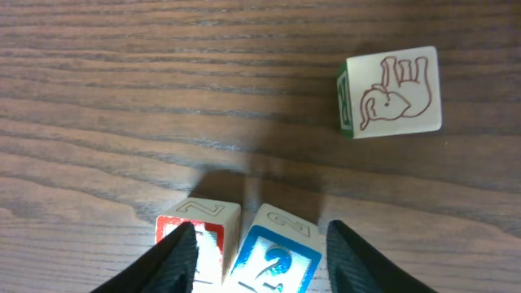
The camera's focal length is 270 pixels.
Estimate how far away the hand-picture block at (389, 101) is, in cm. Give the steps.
True size ~ 2.9 cm
Edge pixels: (385, 53), (393, 134)
Size in pixels = sqrt((393 - 385)**2 + (134 - 53)**2) = 81 px
Distance from the camera = focal length * true size / size in pixels = 270 * 2.9 / 81 = 9.7 cm
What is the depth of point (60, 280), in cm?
15.4
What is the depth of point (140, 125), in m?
0.141
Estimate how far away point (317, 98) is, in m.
0.126
